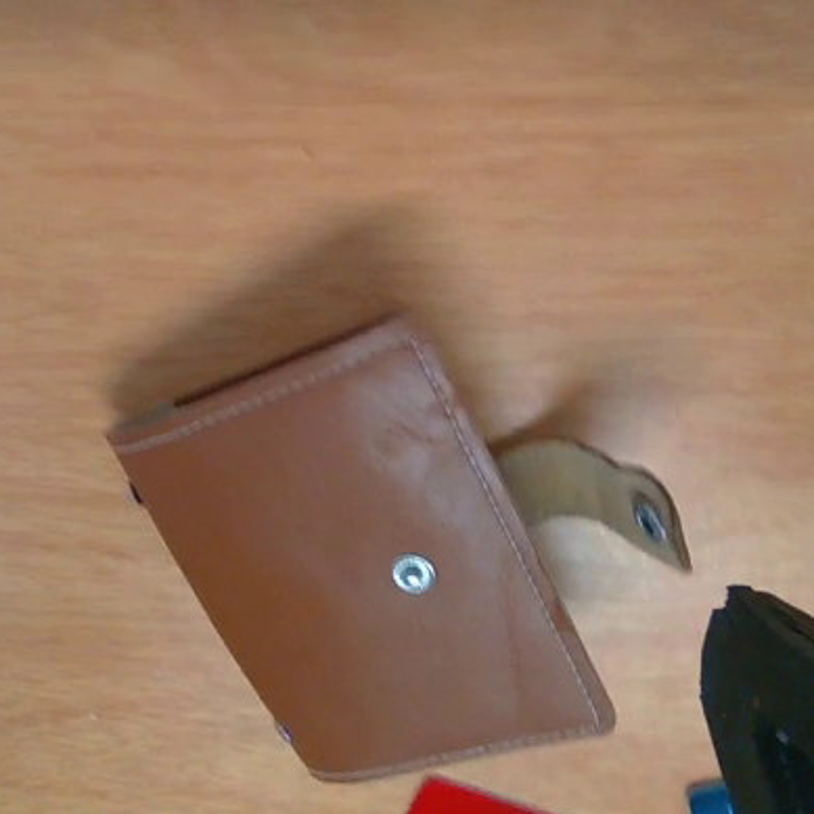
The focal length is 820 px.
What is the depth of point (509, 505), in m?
0.165
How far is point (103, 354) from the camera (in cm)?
18.8
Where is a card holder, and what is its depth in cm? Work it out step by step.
Position in the image: (356, 551)
Endpoints: (216, 629), (646, 470)
Apparent span = √((646 − 216)² + (629 − 470)²) = 458 px
Real span ≈ 10.3 cm
Depth = focal length × real span ÷ apparent span = 820 × 10.3 ÷ 458 = 18.4 cm
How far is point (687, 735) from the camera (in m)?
0.208
